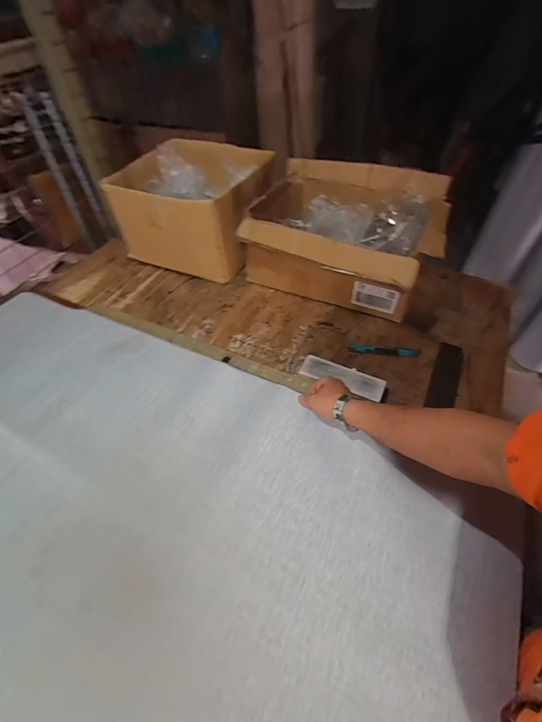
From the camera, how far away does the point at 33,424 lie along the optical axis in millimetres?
683

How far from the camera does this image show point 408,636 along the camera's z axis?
0.453 metres

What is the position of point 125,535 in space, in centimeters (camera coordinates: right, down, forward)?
(-23.2, 27.8, 55.2)

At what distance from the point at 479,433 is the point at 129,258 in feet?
3.446

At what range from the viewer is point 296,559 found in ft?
1.718

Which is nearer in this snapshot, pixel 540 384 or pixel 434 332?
pixel 434 332

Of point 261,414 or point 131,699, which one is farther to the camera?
point 261,414

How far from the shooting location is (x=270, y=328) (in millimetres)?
873

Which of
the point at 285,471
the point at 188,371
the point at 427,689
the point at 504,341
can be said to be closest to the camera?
the point at 427,689

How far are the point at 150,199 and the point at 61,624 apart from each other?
2.919 ft

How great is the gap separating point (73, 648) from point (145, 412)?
371 millimetres

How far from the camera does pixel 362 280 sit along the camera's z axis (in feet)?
2.610

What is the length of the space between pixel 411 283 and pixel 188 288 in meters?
0.591

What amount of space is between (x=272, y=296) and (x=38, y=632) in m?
0.798

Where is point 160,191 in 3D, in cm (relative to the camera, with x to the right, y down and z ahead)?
(-33.0, -50.9, 104.0)

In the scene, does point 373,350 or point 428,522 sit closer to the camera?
point 428,522

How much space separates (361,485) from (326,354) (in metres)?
0.340

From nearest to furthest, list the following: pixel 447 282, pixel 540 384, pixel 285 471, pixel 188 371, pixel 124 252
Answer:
pixel 285 471
pixel 188 371
pixel 447 282
pixel 124 252
pixel 540 384

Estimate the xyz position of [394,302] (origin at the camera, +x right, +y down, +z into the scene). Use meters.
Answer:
(0.297, -0.142, 0.839)

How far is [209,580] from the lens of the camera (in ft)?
1.659

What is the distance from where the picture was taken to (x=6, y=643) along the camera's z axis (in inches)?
18.36

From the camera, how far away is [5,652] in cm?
46.0

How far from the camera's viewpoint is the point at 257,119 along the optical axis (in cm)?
204.3
